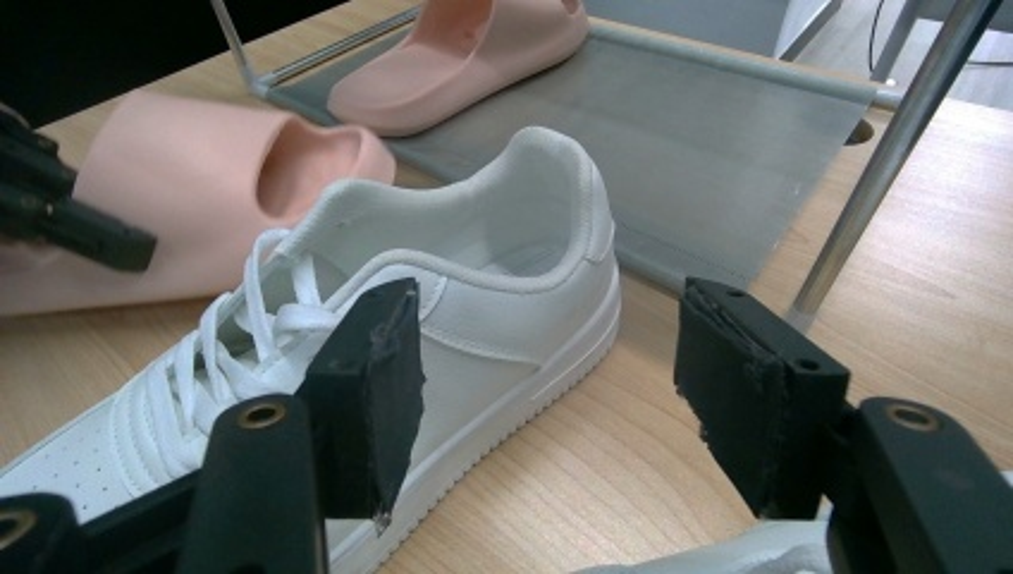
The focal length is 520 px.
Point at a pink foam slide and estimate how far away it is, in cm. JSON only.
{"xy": [209, 173], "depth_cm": 25.1}
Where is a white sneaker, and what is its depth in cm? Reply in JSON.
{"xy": [498, 240], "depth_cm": 25.8}
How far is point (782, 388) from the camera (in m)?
0.069
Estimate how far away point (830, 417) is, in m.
0.069
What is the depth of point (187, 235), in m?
0.254
